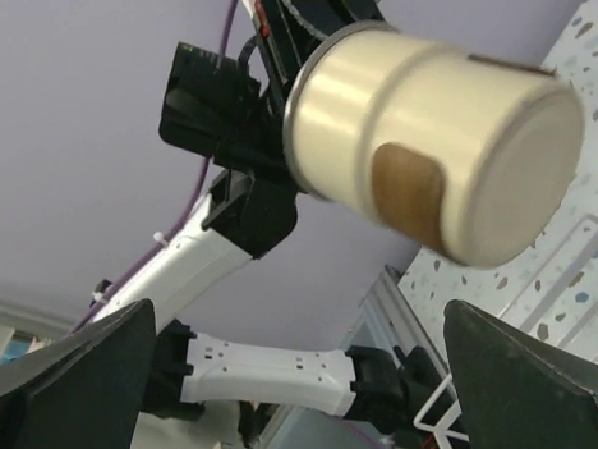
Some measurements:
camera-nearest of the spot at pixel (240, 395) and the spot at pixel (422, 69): the spot at pixel (422, 69)
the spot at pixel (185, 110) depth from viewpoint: 0.34 m
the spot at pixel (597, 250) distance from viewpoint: 0.53 m
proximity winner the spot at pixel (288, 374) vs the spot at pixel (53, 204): the spot at pixel (288, 374)
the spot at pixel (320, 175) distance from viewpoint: 0.19 m
